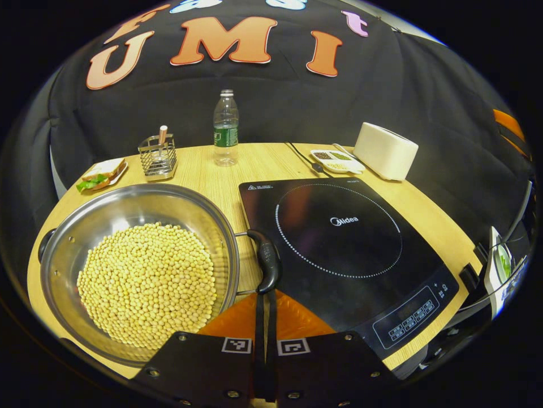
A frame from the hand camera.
Query: Point (383,211) and the bench at (264,161): which one is nearer to the camera?
Result: point (383,211)
Query: How much deeper does point (353,171) sit in the image than point (203,250) in meters? Leave out the unit.
Result: 0.237
Query: Is point (179,112) nearer to the camera than the pot at (129,207), or the other way round?
Result: pot at (129,207)
